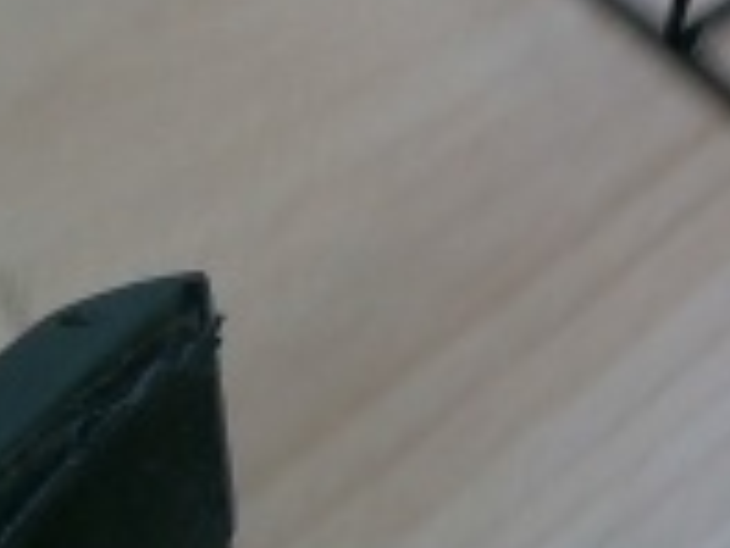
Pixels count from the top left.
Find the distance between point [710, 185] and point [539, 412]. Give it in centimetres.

Measured point to point, point [710, 185] and point [539, 412] are 5.0 centimeters apart.

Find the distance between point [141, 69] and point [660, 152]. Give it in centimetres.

Measured point to point, point [141, 69] and point [660, 152] are 10.8 centimeters apart.

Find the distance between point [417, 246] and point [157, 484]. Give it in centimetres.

Measured point to point, point [417, 246] and point [157, 484] are 12.8 centimeters apart.

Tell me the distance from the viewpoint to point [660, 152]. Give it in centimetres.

The estimated depth of point [660, 152] from the camera is 20.5 centimeters.

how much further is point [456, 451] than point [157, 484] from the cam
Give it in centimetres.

Point [456, 451] sits deeper in the scene than point [157, 484], by 10.1 centimeters.

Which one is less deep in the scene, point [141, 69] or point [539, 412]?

The nearer to the camera, of point [141, 69] and point [539, 412], is point [539, 412].

